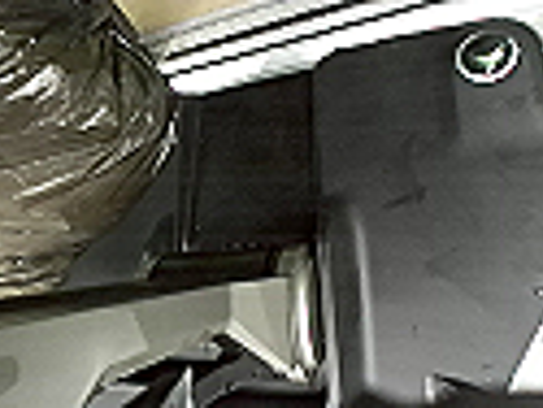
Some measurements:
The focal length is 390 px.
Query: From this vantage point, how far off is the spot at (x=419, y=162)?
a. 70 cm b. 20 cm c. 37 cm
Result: c
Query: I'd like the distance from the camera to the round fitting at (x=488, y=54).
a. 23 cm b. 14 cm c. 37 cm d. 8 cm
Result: c
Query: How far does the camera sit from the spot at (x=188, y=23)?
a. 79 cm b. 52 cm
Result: a
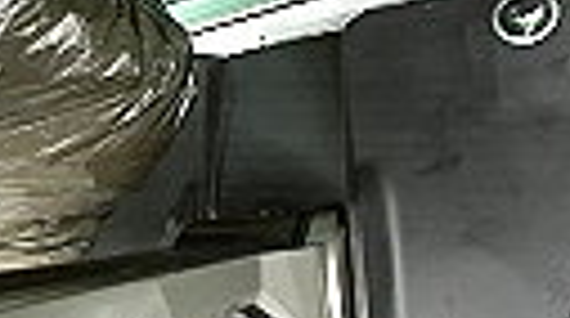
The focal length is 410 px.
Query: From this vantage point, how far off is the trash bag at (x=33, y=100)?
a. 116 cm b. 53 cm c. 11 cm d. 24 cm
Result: d
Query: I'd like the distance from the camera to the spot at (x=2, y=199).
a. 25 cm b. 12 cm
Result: a
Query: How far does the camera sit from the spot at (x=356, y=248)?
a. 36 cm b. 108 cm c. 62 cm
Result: a
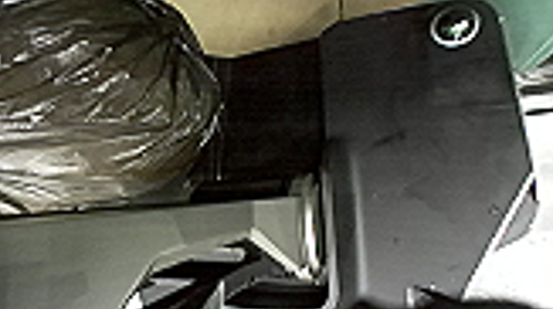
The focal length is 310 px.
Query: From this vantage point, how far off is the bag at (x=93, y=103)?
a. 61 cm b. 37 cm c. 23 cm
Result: c
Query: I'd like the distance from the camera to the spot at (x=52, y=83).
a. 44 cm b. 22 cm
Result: b
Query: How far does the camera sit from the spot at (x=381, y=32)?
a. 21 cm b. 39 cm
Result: b
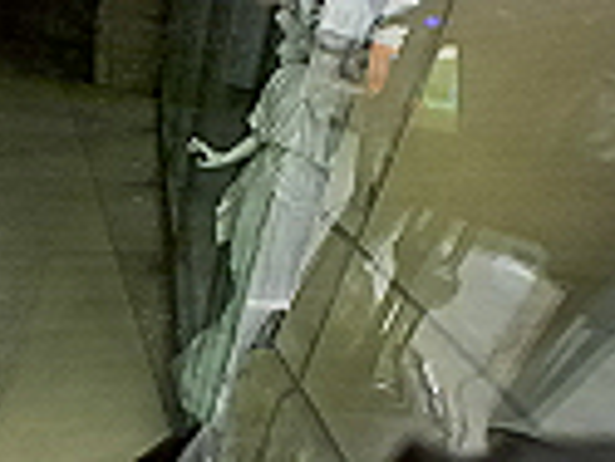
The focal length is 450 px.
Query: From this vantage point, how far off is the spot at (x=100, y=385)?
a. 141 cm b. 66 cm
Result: a
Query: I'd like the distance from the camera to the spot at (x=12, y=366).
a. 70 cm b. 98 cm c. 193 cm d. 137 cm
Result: d
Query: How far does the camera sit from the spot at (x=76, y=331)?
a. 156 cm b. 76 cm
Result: a
